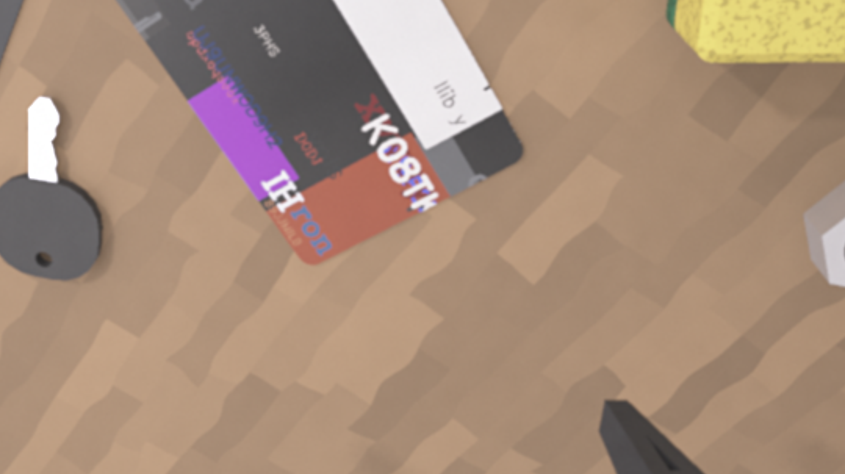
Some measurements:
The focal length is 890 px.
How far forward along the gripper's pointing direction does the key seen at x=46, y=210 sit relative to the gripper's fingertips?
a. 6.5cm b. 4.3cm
a
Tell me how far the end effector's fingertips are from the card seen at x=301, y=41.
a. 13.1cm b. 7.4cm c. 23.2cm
b
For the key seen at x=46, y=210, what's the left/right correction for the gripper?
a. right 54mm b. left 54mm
b
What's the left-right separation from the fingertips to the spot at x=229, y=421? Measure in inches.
left 0.7in
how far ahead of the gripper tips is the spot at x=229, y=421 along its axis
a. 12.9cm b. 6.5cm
b
